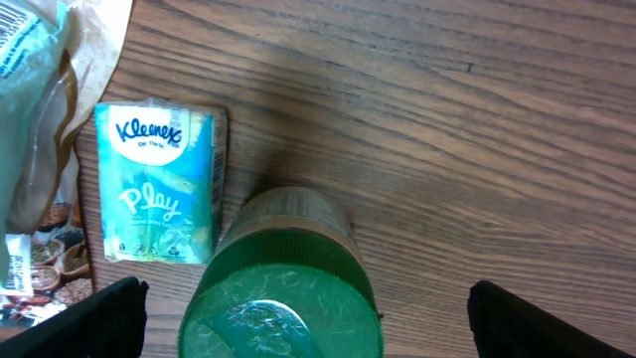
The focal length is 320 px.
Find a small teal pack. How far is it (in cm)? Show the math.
Position in the image: (160, 135)
Opposite edges: (160, 100), (160, 261)
Size in the image = 261 - 100 = 161 px
Physical size: about 7.4 cm
Distance = focal length * physical size / size in the image = 320 * 7.4 / 161 = 14.7 cm
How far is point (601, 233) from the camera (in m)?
0.19
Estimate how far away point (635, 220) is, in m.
0.18
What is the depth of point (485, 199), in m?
0.18
